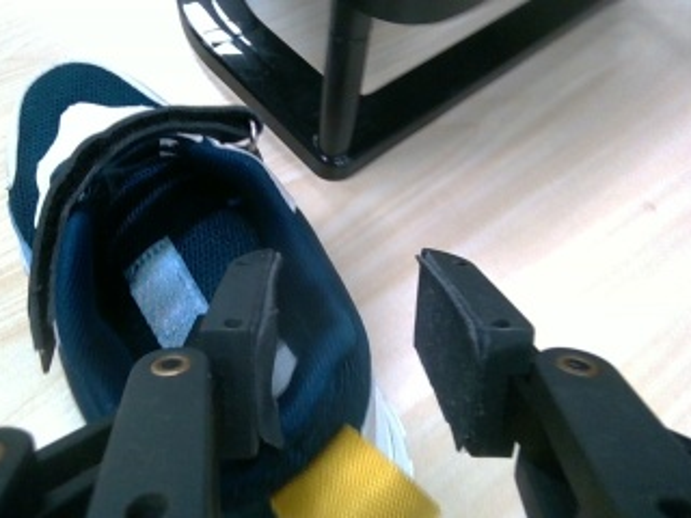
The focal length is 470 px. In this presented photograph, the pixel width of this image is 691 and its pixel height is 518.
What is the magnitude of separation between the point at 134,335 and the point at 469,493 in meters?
0.137

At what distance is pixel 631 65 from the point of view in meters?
0.296

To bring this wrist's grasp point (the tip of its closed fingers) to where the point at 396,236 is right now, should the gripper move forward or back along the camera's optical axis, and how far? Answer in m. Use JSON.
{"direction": "forward", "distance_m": 0.111}

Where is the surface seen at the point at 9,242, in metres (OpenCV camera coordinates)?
(-0.152, -0.007, 0.198)

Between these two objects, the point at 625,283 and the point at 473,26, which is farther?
the point at 473,26

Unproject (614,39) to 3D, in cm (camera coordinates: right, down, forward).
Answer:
(16.6, -13.6, 30.6)

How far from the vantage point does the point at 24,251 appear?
0.629 feet

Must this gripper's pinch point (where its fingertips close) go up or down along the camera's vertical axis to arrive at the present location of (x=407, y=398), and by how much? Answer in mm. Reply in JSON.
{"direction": "down", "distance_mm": 49}

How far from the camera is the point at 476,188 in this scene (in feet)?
0.793

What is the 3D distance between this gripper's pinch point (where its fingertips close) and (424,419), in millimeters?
99

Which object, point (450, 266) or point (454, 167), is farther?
point (454, 167)

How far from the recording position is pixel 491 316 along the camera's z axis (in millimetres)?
80

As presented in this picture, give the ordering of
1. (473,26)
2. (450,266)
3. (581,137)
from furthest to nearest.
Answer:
(473,26)
(581,137)
(450,266)

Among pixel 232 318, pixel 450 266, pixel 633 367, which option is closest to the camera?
pixel 232 318

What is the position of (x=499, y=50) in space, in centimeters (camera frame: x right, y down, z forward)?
(8.8, -12.0, 27.6)

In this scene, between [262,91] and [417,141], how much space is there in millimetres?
86

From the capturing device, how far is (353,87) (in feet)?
0.630

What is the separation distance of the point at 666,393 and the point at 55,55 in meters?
0.345

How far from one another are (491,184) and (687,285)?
0.099 m

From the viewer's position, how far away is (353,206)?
229 mm

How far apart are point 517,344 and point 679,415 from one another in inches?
6.79

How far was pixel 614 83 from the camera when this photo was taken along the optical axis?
0.944 feet

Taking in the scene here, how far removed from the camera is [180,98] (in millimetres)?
246

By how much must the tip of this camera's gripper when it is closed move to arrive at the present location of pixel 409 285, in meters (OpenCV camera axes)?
(0.029, 0.005, 0.100)

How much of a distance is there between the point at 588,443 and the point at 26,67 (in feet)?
0.999

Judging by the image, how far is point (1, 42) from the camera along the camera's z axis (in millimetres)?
249

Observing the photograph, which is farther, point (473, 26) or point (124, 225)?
point (473, 26)
